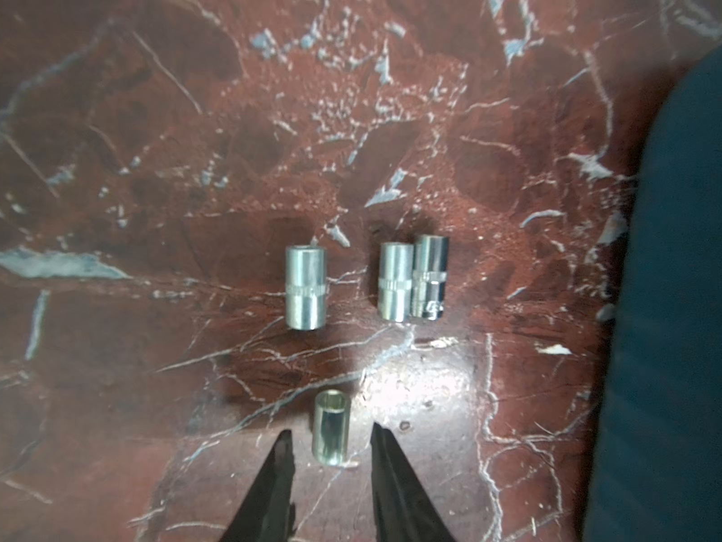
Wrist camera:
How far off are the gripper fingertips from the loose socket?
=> 0.6 cm
